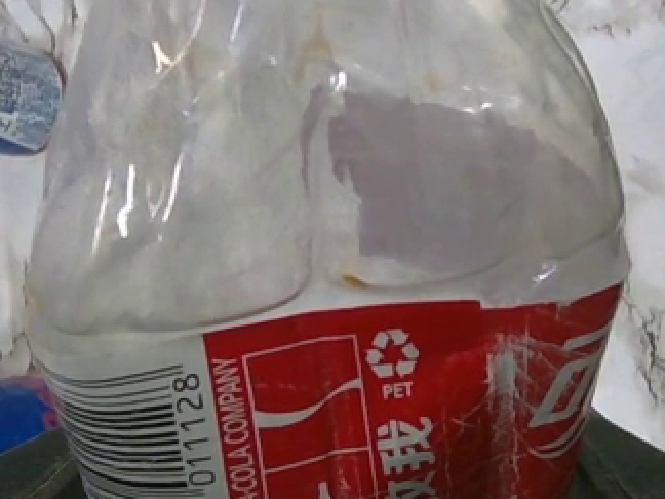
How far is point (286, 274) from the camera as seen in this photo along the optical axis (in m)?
0.07

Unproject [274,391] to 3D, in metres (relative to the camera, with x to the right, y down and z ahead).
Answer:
(-0.005, 0.013, 0.072)

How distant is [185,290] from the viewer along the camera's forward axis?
0.235ft

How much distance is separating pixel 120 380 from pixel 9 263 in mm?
360

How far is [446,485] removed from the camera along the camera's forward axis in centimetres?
7.7

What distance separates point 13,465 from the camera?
9.7cm

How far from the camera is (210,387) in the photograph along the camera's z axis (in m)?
0.07

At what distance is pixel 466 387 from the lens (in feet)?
0.24

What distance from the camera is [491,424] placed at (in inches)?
3.00

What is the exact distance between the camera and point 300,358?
0.236 ft

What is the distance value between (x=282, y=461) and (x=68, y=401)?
0.02m

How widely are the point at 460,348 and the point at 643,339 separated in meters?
0.23

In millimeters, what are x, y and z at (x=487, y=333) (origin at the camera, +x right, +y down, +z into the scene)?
(14, 8, 73)

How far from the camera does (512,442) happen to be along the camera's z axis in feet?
0.26

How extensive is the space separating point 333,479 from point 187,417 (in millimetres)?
15

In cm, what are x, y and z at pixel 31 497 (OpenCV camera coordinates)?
(-3.2, 2.7, 8.7)

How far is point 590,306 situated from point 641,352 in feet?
0.75
